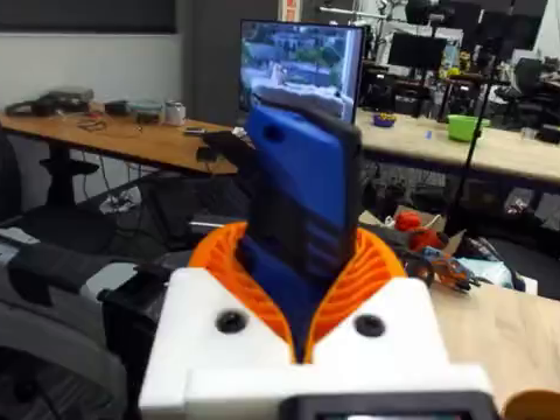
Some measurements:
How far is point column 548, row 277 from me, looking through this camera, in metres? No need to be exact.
~1.64 metres.

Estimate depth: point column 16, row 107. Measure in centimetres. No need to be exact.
~187 centimetres.

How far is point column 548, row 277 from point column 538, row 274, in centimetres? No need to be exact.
~4 centimetres.

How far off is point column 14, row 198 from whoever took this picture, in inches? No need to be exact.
~68 inches.

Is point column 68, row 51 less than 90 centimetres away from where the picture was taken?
No.

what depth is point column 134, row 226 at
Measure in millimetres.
~2531 millimetres.

